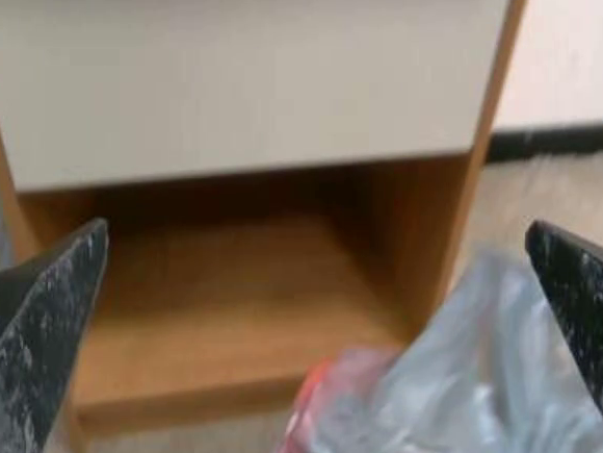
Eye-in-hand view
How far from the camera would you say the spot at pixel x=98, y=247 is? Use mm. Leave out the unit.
120

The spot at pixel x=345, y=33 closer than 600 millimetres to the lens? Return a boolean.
True

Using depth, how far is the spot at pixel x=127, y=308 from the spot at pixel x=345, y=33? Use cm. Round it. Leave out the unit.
36

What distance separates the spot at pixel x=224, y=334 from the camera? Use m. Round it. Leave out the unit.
0.57

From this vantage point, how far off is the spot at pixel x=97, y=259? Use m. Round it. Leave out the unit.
0.12

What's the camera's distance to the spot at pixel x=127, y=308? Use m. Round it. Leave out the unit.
0.57

